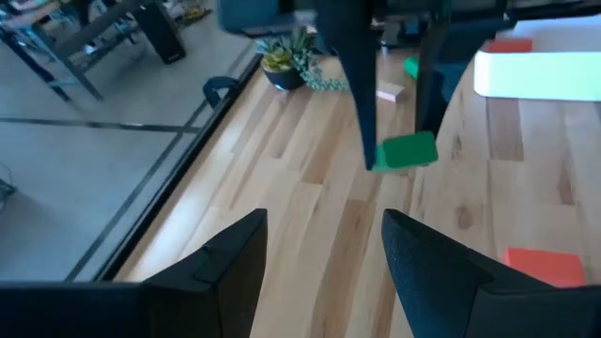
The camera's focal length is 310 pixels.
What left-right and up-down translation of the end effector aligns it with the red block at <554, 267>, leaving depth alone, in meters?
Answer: Approximately 0.241m to the right and 0.137m down.
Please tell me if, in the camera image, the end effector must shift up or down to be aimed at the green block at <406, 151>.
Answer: Go up to aim at the green block at <406, 151>.
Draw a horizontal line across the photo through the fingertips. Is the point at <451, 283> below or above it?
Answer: The point at <451, 283> appears below the fingertips in the photo.
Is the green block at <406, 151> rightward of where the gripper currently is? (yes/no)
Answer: Yes
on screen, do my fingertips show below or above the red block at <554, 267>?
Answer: The fingertips appear above the red block at <554, 267> in the picture.
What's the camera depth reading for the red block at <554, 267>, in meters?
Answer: 0.300m, roughly.
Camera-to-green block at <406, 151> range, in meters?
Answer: About 0.141m from the camera.
